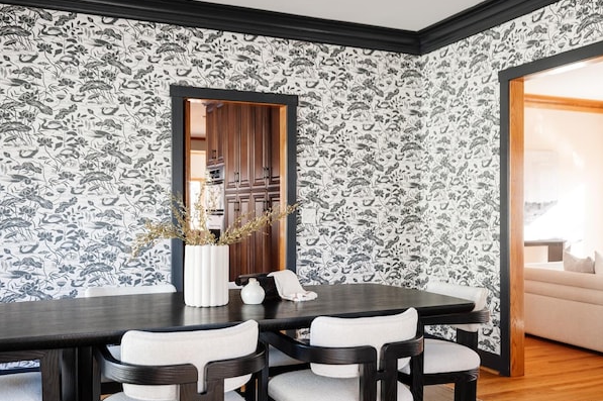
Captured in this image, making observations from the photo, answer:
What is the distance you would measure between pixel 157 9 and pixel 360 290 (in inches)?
106

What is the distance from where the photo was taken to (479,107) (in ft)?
16.0

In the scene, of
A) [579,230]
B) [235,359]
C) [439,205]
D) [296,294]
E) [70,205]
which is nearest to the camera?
[235,359]

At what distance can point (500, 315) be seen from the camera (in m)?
4.61

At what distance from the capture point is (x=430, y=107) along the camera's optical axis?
5448mm

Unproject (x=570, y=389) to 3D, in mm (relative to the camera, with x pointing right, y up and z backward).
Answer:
(1902, -1337, -4195)

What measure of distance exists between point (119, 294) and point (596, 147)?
26.5 ft

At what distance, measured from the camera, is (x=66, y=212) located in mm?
4349

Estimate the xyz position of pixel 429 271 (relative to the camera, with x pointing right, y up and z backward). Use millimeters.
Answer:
(1177, -648, -5449)

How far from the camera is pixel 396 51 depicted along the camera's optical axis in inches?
214

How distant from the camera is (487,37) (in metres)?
4.78

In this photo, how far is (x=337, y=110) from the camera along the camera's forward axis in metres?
5.23

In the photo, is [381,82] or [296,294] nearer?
[296,294]

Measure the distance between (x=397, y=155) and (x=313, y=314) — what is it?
3.14 meters

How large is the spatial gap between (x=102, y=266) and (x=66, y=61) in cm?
153

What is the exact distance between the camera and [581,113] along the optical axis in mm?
8880

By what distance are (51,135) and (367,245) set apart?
9.03 feet

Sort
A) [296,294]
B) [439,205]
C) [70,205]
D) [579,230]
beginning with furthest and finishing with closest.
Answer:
[579,230] → [439,205] → [70,205] → [296,294]

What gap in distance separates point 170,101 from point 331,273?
1.99 m

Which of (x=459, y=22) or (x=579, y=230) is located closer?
(x=459, y=22)

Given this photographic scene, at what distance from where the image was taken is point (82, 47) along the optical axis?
173 inches

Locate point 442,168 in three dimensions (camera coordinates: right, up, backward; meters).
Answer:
(1.26, 0.29, -5.29)

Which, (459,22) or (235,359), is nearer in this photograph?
(235,359)
